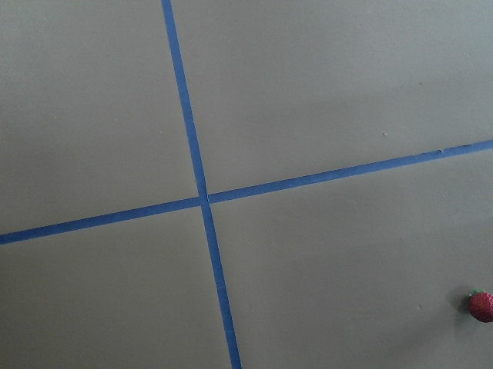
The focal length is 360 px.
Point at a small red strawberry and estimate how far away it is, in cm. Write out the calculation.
Position in the image: (480, 300)
Opposite edges: (480, 290), (480, 320)
Span in pixels = 320 - 290 = 30 px
True span ~ 3.0 cm
Depth = focal length * true span / span in pixels = 360 * 3.0 / 30 = 36.0 cm
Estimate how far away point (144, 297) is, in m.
0.366
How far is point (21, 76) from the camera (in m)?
0.368
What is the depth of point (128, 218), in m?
0.368
